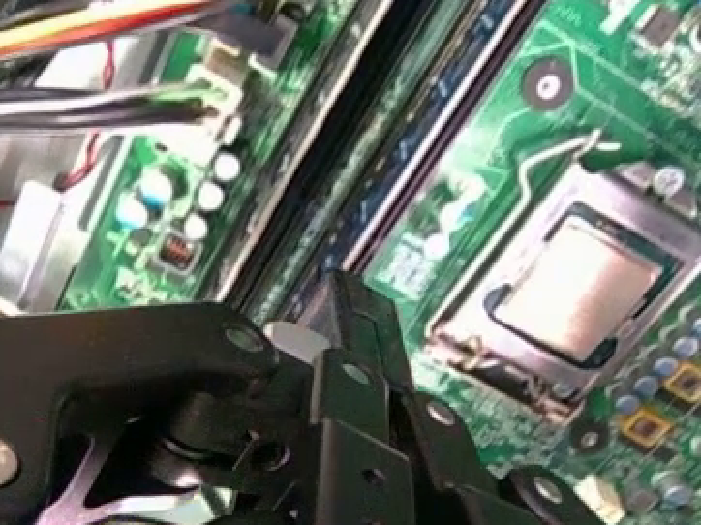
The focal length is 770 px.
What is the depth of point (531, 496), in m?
0.119
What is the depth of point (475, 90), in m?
0.178
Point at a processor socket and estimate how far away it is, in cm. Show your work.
Pixel: (558, 299)
Edges: (487, 382), (650, 192)
Apparent span = sqrt((650 - 487)^2 + (382 - 192)^2) = 250 px
Real span ≈ 6.5 cm
Distance from the camera = focal length * real span / apparent span = 770 * 6.5 / 250 = 20.0 cm
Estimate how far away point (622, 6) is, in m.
0.167
